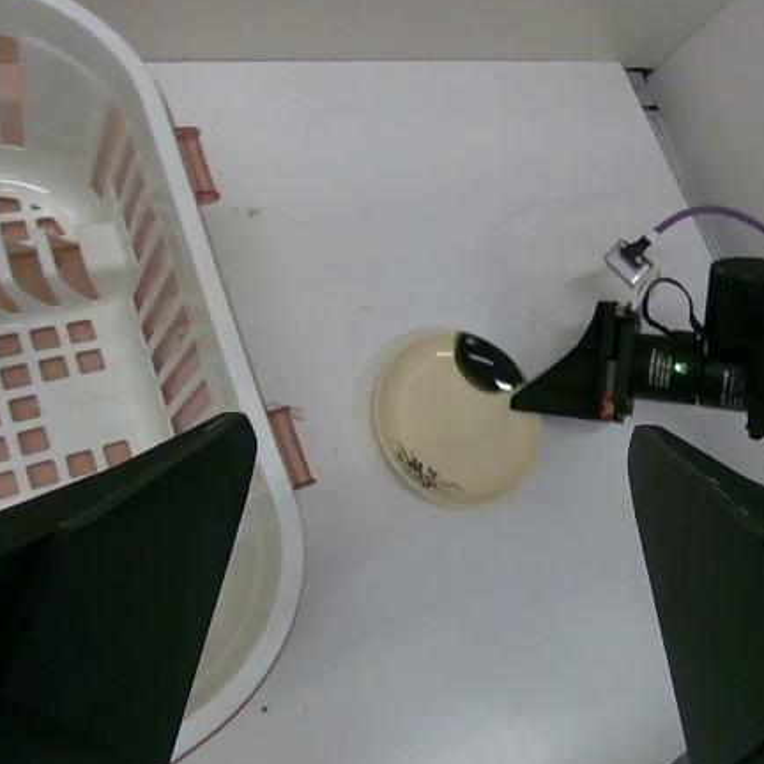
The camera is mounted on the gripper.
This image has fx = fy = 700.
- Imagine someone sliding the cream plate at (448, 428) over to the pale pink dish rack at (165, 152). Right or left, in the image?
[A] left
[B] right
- [A]
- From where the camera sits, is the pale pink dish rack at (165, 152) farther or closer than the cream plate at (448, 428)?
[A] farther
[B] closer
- [B]
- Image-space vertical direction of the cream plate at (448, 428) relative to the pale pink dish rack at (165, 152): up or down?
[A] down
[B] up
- [A]
